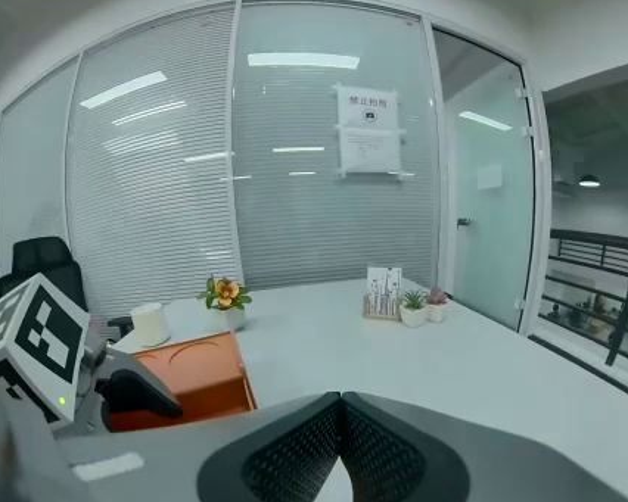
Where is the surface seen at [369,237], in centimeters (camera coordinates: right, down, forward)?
(27.5, -7.1, 110.2)

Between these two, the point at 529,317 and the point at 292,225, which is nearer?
the point at 292,225

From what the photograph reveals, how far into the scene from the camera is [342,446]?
81mm

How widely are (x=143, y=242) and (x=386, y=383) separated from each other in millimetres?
1261

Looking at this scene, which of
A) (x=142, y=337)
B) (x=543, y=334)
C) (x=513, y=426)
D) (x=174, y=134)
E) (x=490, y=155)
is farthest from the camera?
(x=490, y=155)

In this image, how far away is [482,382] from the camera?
0.24 meters

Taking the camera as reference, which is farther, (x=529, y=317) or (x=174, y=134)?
(x=529, y=317)

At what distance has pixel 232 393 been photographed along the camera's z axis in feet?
0.82

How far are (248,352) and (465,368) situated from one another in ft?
1.34

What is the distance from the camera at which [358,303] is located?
0.64m

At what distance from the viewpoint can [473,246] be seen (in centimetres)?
176.8

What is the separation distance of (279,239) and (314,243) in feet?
0.56

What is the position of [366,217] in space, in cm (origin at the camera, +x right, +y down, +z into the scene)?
(25.5, -17.2, 109.0)

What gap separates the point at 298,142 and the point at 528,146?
1622mm

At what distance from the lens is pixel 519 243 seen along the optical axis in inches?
51.47

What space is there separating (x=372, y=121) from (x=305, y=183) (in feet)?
1.49

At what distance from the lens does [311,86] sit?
1003 millimetres

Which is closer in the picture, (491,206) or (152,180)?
(152,180)

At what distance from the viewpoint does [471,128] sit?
167.6 centimetres

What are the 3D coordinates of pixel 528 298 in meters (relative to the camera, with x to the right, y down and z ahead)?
(1.628, 0.305, 1.222)

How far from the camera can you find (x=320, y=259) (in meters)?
1.10

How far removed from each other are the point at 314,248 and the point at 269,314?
52.1 cm

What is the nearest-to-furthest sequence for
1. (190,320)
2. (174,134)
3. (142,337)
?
(142,337)
(190,320)
(174,134)
